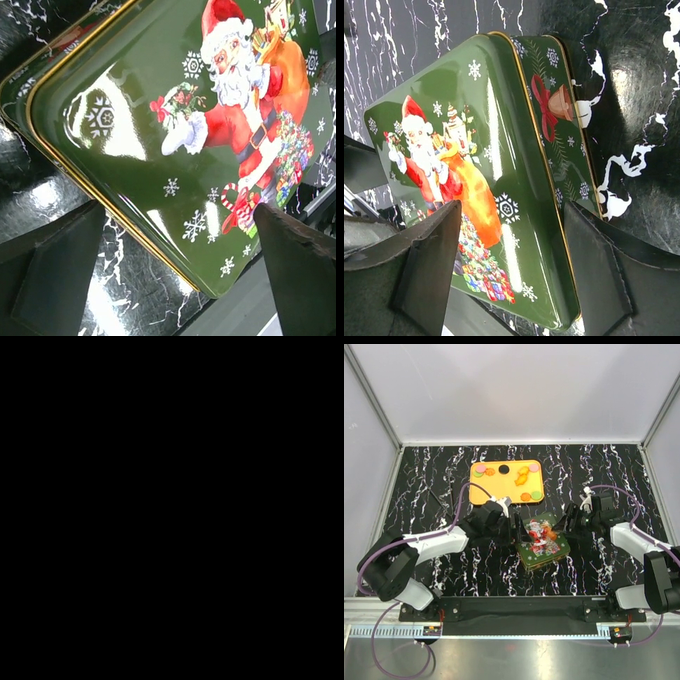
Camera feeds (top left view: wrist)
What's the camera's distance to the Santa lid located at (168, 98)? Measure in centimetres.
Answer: 12.2 cm.
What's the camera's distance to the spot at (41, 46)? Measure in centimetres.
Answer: 15.1 cm.
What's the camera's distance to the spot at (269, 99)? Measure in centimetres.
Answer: 16.7 cm.
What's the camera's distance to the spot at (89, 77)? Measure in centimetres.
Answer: 10.3 cm.
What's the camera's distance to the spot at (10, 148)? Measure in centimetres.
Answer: 15.4 cm.
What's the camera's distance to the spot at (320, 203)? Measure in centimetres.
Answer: 40.1 cm.
